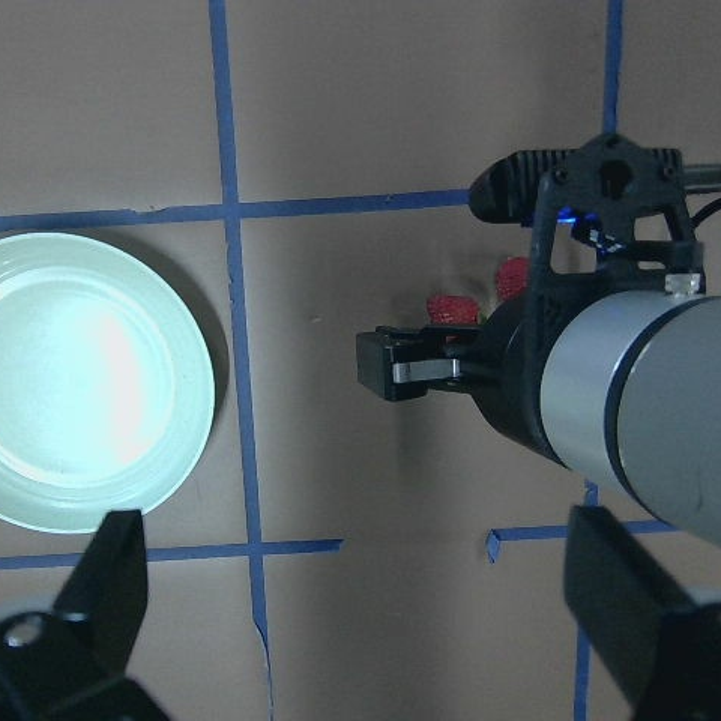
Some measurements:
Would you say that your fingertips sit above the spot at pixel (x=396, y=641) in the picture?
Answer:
yes
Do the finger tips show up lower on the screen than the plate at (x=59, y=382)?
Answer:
yes
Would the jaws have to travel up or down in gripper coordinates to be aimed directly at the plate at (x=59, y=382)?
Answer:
down
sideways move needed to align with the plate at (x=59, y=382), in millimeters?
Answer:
left by 181mm
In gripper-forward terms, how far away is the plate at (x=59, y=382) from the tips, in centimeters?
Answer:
30.3cm
